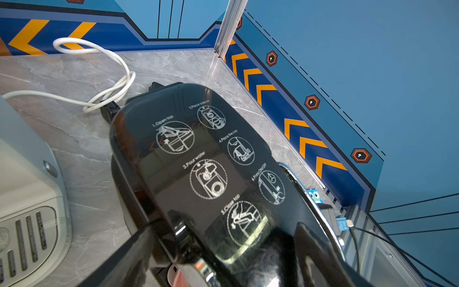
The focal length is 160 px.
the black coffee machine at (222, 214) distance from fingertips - 0.015 meters
